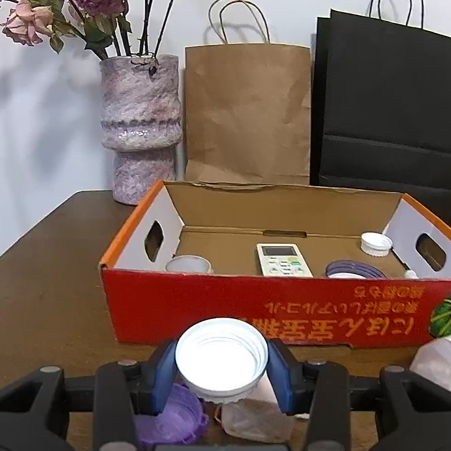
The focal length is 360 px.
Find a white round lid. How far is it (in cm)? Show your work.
Pixel: (222, 360)
Edge pixels: (221, 318), (221, 403)
Apparent span = 403 - 318 = 85 px
Actual span ≈ 3.5 cm
Distance = focal length * actual span / apparent span = 360 * 3.5 / 85 = 14.8 cm
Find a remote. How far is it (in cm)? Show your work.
Pixel: (283, 260)
Edge pixels: (258, 260), (304, 260)
Apparent span = 304 - 258 = 46 px
Actual span ≈ 4.8 cm
Distance = focal length * actual span / apparent span = 360 * 4.8 / 46 = 37.6 cm
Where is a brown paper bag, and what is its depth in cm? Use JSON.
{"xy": [247, 114], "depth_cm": 53.1}
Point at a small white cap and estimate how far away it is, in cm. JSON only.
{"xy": [376, 242], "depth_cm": 41.8}
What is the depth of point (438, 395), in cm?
7.6
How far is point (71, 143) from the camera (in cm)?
63.0
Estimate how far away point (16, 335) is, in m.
0.275
